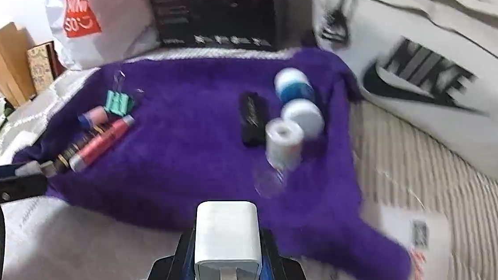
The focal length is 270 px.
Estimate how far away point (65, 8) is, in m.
0.357
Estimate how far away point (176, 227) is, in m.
0.197
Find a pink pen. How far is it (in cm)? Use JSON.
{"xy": [102, 143], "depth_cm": 27.0}
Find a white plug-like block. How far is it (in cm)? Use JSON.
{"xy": [227, 242], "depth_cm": 10.1}
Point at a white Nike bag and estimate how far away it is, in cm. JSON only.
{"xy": [444, 40], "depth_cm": 16.9}
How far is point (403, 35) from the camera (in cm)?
19.8
